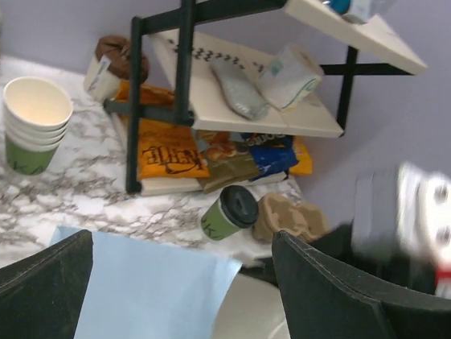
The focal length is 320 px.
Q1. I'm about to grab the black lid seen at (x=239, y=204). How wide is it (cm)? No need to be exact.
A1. About 9 cm.

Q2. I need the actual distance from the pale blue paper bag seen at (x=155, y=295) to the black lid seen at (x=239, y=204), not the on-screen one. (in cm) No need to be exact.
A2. About 36 cm.

